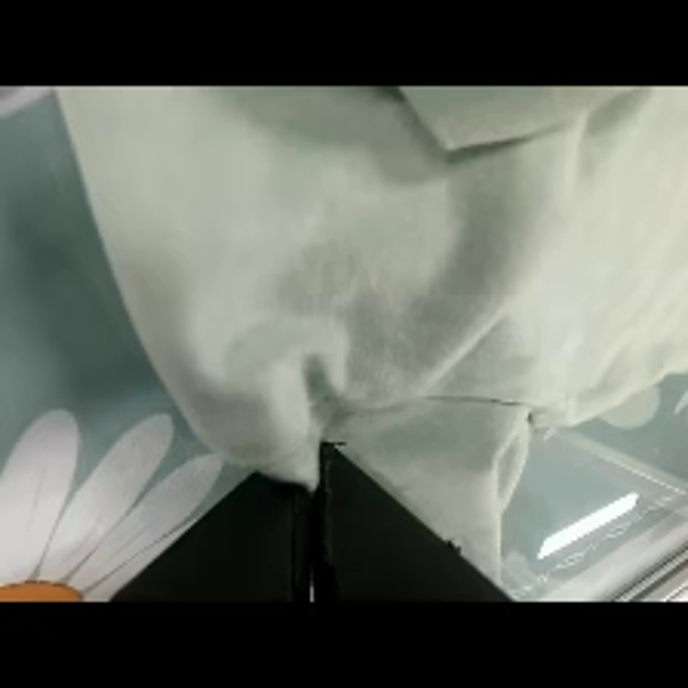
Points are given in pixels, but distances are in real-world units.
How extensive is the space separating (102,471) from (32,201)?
6.1 cm

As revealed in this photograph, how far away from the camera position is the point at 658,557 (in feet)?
1.367

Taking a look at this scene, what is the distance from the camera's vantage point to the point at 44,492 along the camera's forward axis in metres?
0.146

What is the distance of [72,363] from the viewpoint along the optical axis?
134 millimetres

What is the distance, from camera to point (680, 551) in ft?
1.420

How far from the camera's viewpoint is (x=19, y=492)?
0.143 m

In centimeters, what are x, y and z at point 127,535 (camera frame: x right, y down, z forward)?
(-4.3, 4.1, 16.6)

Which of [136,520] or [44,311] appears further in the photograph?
[136,520]

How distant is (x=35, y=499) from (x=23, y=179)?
0.066 metres

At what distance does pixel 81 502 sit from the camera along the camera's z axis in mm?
153

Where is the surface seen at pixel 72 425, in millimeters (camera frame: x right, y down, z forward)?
(-47, 13, 141)

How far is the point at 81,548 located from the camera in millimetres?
160

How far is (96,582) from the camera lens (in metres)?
0.168

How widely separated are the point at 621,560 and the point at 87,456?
1.047ft

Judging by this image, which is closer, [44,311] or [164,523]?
[44,311]

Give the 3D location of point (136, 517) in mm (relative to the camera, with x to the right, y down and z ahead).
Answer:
(-41, 36, 164)

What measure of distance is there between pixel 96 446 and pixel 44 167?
0.059 m

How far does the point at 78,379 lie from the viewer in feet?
0.446

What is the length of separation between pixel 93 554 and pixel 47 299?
6.6 cm

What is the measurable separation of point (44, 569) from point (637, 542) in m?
0.313
